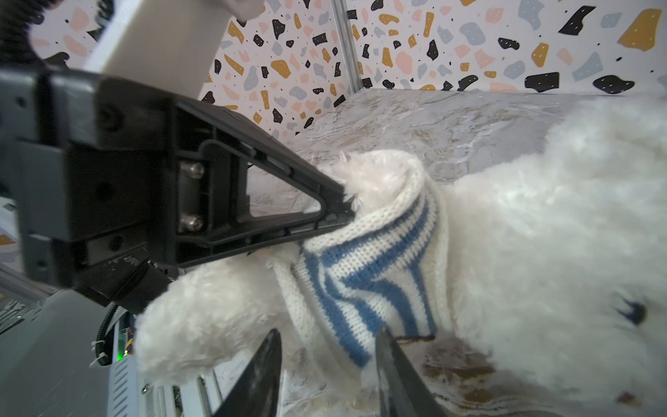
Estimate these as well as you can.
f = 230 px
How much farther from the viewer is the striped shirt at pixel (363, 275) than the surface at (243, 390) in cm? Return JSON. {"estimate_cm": 3.7}
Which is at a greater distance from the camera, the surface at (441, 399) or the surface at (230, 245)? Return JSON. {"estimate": "surface at (441, 399)"}
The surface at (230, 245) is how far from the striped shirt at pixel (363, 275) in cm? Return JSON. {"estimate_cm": 6.0}
